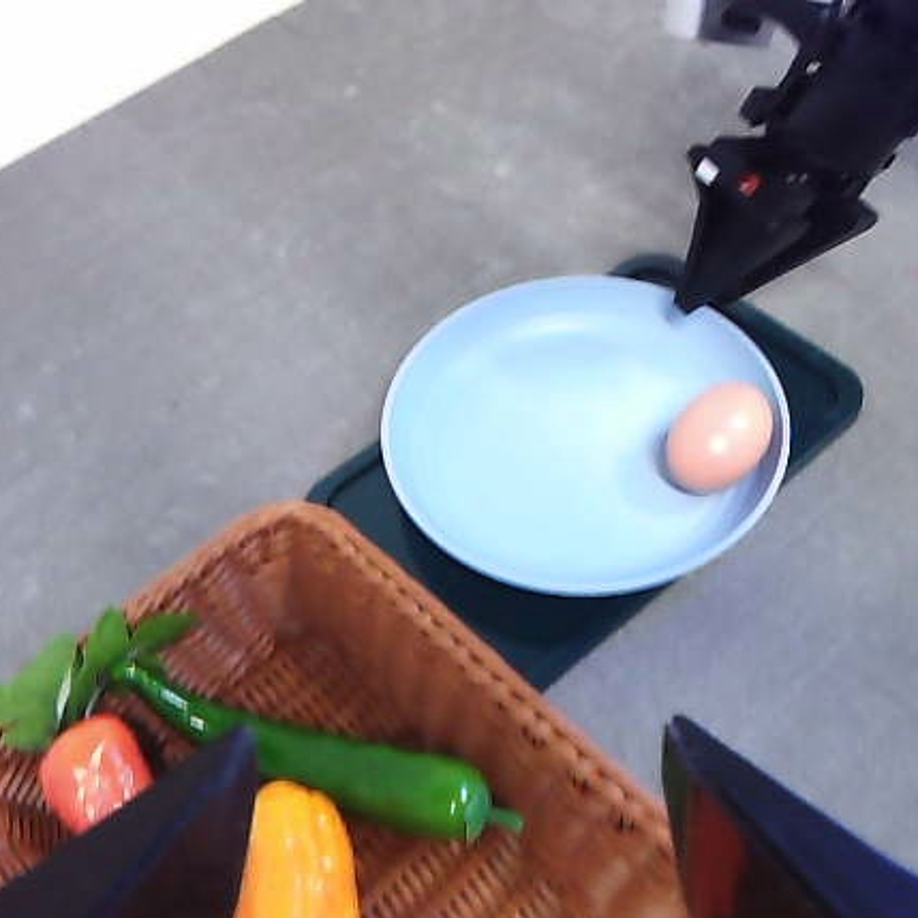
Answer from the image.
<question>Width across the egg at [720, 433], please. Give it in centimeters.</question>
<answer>5.9 cm</answer>
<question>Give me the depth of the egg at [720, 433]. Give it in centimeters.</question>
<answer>47.4 cm</answer>
